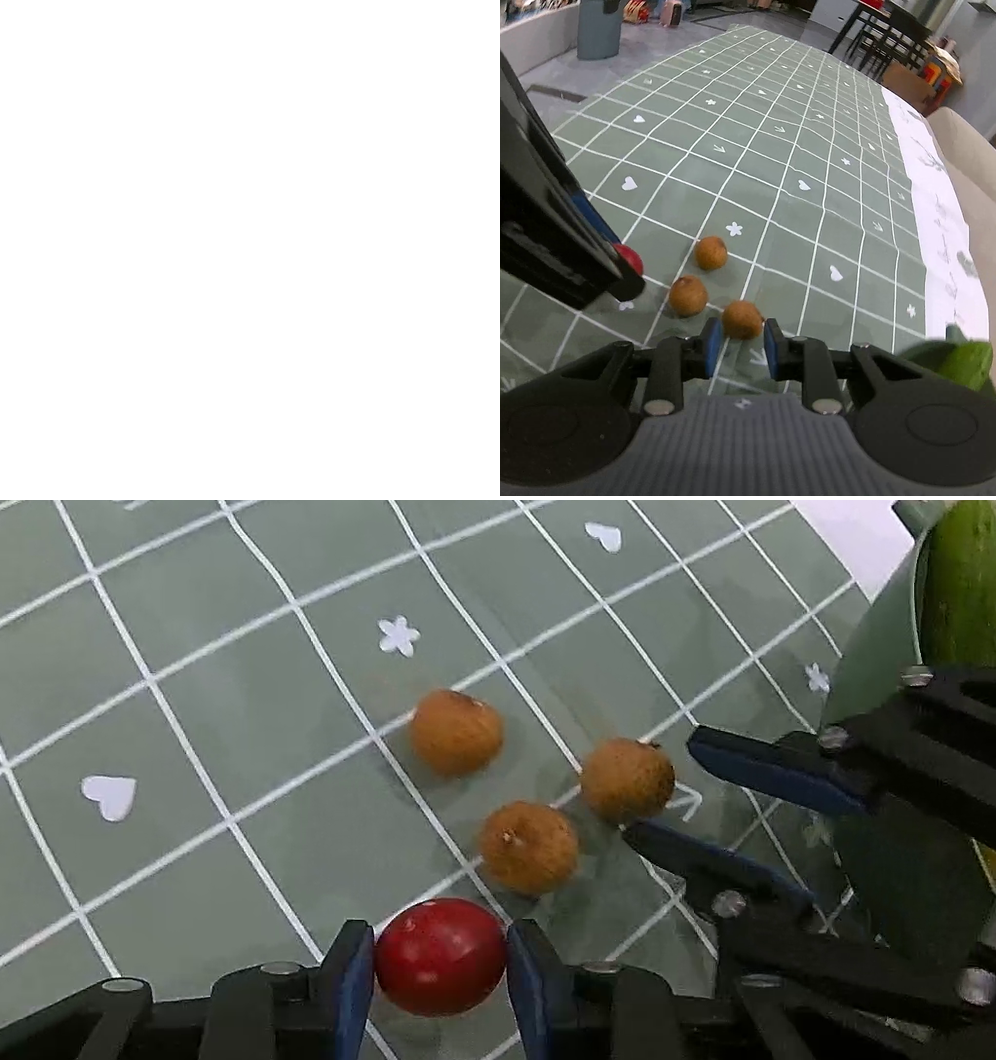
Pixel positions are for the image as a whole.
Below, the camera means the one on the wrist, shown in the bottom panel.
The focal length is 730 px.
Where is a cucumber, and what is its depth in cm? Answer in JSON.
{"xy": [968, 593], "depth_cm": 19.7}
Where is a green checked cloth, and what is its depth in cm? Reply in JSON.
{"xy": [103, 504], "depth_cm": 21.7}
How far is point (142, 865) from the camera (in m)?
0.183
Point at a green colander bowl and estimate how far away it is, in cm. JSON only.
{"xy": [886, 659], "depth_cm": 19.4}
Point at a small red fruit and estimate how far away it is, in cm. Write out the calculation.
Pixel: (438, 954)
Opposite edges: (440, 898), (440, 1017)
Span in the image = 1017 - 898 = 119 px
Physical span ≈ 2.4 cm
Distance from the camera = focal length × physical span / span in the image = 730 × 2.4 / 119 = 14.7 cm
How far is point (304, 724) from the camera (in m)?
0.209
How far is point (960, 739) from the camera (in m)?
0.143
